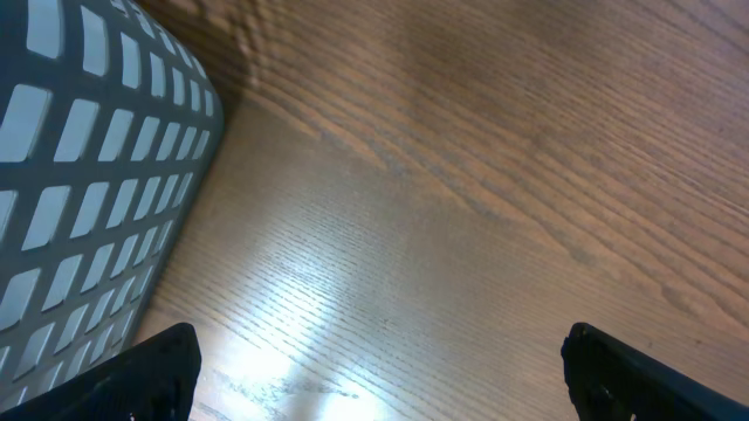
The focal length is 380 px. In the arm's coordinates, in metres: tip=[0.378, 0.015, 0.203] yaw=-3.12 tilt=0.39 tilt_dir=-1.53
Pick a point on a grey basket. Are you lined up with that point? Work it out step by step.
Grey basket: pixel (112, 118)
Spot straight below the gripper: (379, 234)
Offset right in the picture: about -0.109 m
Offset up in the picture: about 0.066 m
Picture right, in the arm's axes = (cos(yaw), sin(yaw)) = (cos(-3.12), sin(-3.12)) = (-1.000, -0.022)
Picture up, in the arm's axes = (-sin(yaw), cos(yaw)) = (0.022, -1.000)
Move = offset right * picture right + offset up * picture up = -0.109 * (-1.000, -0.022) + 0.066 * (0.022, -1.000) = (0.110, -0.064) m
Goal = tip + move = (0.378, 0.015) + (0.110, -0.064) = (0.488, -0.049) m
Length of the move = sqrt(0.110^2 + (-0.064)^2) = 0.127 m
Lined up (within 0.02 m)? 0.127 >= 0.02, so no
